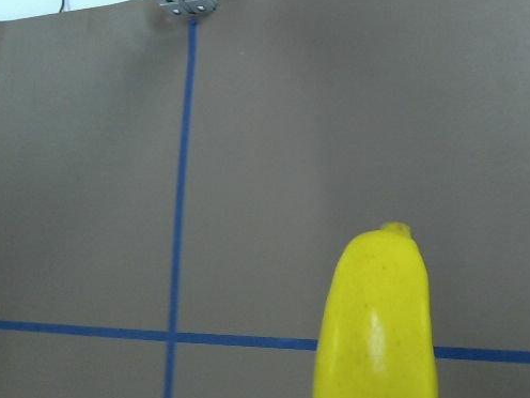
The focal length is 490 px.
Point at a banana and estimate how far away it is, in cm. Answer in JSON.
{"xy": [375, 392], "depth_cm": 13.5}
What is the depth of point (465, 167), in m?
0.466
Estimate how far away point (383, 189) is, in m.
0.482
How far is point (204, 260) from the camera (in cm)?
51.9
